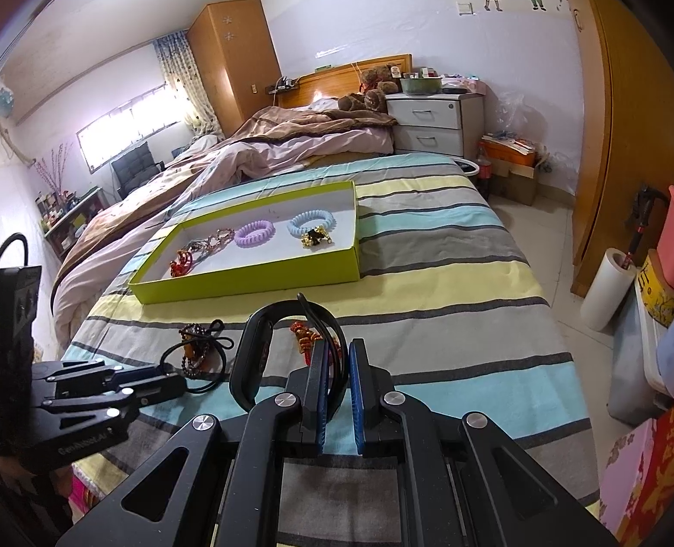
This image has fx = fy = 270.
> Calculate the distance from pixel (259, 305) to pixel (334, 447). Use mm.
about 141 mm
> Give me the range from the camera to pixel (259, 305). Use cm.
about 22.8 cm
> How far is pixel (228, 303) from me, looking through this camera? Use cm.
about 24.0 cm
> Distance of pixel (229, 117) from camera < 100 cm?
no
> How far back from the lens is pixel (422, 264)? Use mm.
about 222 mm
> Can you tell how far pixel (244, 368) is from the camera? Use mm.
about 113 mm
